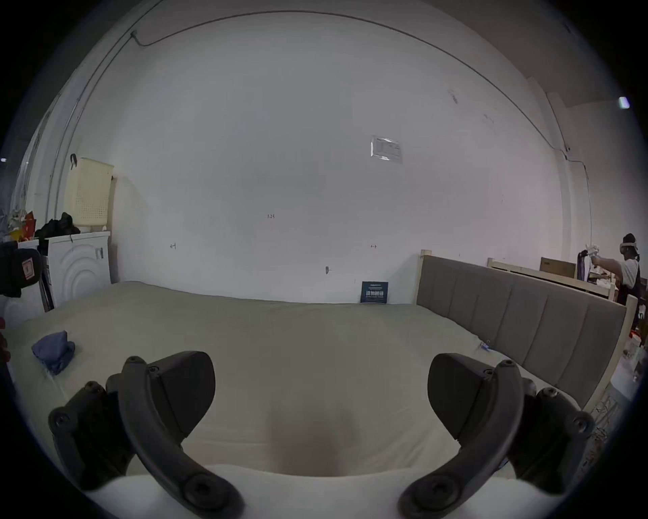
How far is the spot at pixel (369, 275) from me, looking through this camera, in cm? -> Somewhere near 114.2 cm.
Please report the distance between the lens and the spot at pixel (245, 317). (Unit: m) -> It's about 0.762 m away.
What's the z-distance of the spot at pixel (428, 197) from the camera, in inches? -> Looks like 44.7 in.
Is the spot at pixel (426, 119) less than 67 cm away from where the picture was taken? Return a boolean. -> false
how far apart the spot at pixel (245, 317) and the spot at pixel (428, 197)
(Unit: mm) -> It comes to 1301 mm.
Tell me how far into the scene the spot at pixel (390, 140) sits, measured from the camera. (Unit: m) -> It's roughly 1.046 m from the lens.
